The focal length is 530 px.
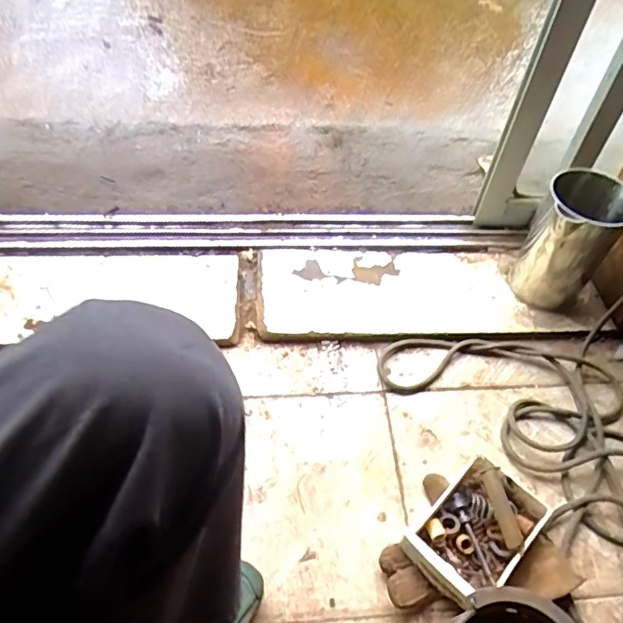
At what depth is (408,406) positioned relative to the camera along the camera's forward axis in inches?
32.69

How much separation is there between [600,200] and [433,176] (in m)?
0.348

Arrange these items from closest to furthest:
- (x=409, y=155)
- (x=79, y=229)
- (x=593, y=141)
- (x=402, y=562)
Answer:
(x=402, y=562)
(x=593, y=141)
(x=79, y=229)
(x=409, y=155)

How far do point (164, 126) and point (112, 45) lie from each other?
265 millimetres

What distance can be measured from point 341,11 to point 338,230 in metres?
0.723

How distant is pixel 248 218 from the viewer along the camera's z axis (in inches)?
40.85

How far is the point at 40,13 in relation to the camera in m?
1.151

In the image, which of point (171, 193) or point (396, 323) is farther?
point (171, 193)

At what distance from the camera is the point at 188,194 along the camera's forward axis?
1.065 metres

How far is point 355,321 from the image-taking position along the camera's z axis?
3.010 feet

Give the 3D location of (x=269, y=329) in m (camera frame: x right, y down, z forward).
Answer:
(-0.070, 0.030, 0.900)

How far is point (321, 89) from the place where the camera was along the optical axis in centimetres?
119.0

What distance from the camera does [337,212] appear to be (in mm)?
1078

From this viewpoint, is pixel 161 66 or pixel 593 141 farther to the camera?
pixel 161 66

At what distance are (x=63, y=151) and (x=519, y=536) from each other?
3.403 ft

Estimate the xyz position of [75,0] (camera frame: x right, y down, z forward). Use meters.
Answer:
(-0.519, -0.685, 1.213)

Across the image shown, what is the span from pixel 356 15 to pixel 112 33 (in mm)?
612

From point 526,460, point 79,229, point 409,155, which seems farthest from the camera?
point 409,155

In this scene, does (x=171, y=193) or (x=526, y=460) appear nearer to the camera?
(x=526, y=460)

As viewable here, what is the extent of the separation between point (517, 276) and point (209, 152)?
0.646 metres

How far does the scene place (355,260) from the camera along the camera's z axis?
100.0 centimetres

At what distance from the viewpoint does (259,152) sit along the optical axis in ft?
3.566

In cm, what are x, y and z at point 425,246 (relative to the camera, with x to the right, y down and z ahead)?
(22.0, -12.5, 102.7)
